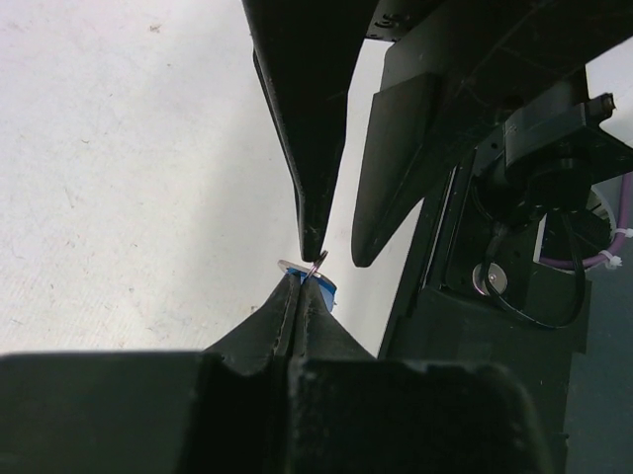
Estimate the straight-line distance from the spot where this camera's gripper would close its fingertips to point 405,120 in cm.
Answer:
7.4

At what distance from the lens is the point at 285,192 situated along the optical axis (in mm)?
350

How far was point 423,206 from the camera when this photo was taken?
13.92 inches

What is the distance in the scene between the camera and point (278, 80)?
0.248 feet

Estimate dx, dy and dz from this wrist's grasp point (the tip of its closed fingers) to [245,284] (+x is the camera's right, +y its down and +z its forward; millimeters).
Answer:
(-52, 19, 173)

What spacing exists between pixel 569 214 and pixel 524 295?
9.8cm

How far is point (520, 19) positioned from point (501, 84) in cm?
1.5

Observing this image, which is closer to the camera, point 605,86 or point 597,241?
point 605,86

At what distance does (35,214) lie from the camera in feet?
1.09

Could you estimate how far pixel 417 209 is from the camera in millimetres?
352

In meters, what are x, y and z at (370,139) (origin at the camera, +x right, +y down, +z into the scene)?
(0.020, -0.036, 0.136)

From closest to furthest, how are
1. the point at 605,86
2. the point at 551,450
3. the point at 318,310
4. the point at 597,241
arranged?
the point at 318,310, the point at 605,86, the point at 551,450, the point at 597,241

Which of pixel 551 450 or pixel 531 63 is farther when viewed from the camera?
pixel 551 450

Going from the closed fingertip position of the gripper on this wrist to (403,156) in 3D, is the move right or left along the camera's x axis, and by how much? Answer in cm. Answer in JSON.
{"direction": "right", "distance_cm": 2.8}

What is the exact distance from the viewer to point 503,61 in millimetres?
71

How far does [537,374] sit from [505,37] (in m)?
0.32

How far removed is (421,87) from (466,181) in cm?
28.7

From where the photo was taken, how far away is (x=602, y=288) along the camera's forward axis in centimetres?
33.6

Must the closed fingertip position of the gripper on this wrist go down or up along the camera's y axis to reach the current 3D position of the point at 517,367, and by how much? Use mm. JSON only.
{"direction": "down", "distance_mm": 84}

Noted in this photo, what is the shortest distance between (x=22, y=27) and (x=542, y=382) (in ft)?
1.95

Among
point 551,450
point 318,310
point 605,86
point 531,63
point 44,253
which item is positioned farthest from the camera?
point 44,253

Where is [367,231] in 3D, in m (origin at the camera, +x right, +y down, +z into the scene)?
(0.018, -0.003, 0.132)

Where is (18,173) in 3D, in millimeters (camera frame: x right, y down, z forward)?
(-266, -61, 345)

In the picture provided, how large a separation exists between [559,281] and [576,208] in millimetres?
93

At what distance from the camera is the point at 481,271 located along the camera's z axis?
0.33 metres

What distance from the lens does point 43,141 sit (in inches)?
14.01

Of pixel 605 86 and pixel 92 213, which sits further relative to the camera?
pixel 92 213
